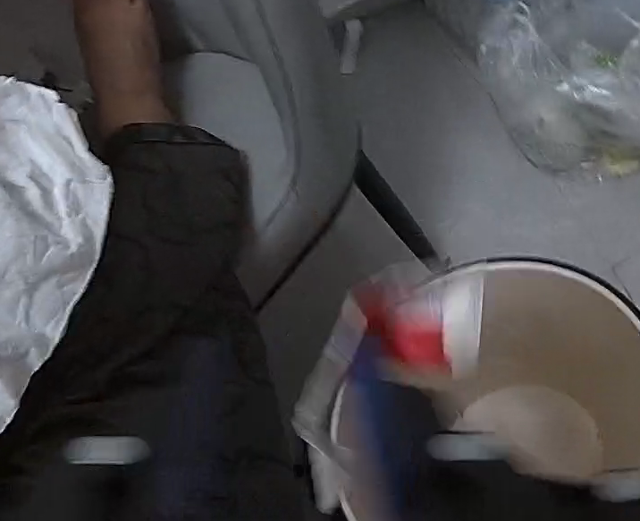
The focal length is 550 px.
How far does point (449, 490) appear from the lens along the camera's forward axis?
0.09 m

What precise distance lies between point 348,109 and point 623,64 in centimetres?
44.6

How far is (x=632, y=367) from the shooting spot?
36.1 cm

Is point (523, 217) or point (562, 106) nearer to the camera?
point (562, 106)

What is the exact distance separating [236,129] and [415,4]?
87.3 centimetres

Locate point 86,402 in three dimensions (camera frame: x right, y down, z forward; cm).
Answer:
(-12.8, 8.2, 28.1)

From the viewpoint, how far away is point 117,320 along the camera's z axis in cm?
33.3

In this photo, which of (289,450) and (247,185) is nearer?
(289,450)

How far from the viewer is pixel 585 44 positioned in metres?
0.74

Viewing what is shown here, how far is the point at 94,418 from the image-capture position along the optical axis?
270 mm

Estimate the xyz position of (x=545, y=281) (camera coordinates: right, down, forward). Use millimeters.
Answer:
(166, 18, 380)

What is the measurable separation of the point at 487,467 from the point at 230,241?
0.35 m

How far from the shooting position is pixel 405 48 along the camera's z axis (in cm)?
114.4

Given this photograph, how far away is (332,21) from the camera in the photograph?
122.2cm

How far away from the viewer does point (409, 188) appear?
97.1 cm

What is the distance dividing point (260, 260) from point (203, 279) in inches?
3.88

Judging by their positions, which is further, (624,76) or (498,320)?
(624,76)
